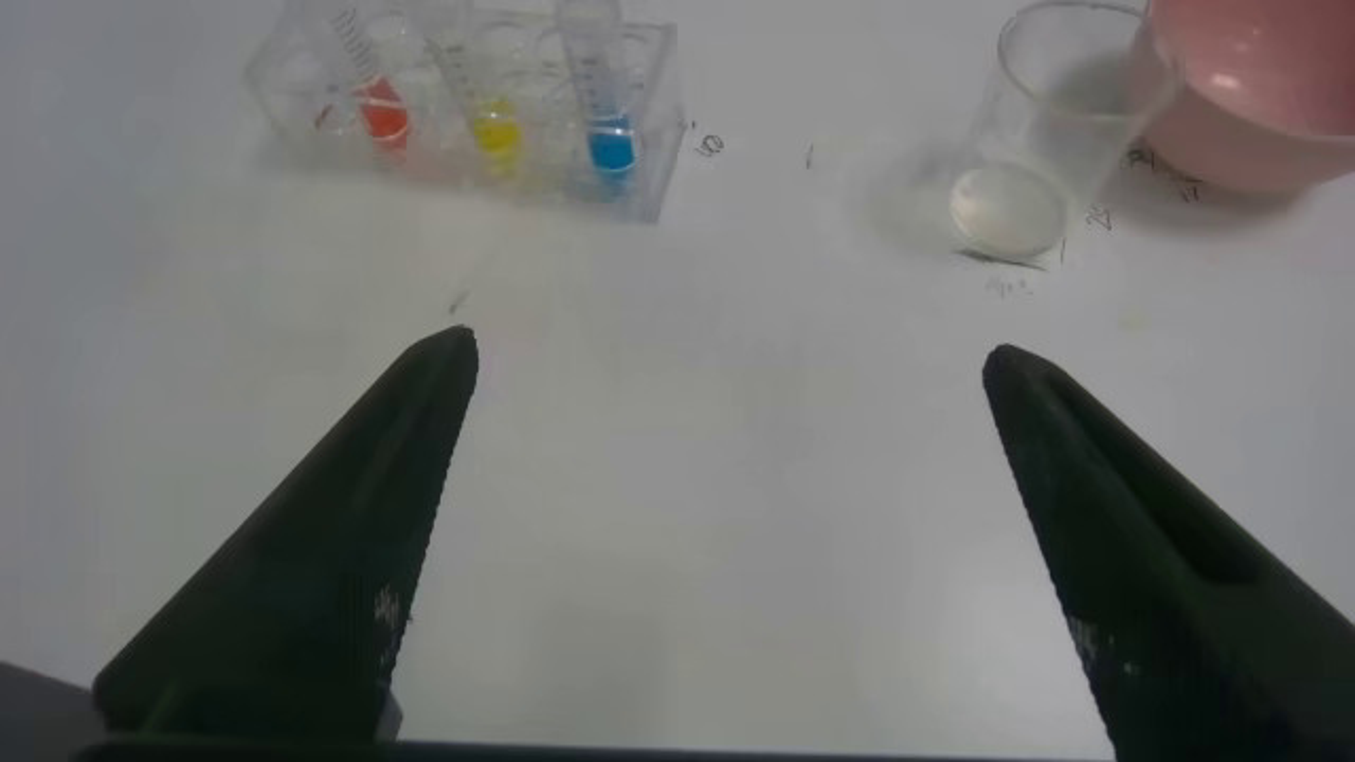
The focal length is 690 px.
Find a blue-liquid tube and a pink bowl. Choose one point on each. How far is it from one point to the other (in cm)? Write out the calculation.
Blue-liquid tube: at (585, 49), depth ≈ 32.4 cm
Pink bowl: at (1254, 130), depth ≈ 32.5 cm
Offset across the image ≈ 32.2 cm
Depth offset = 32.5 - 32.4 = 0.1 cm
Distance = √(offset across the image² + depth offset²) = √(32.2² + 0.1²) = 32.2 cm
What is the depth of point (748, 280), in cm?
39.0
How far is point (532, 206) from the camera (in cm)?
42.6
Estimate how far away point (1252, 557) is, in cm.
7.6
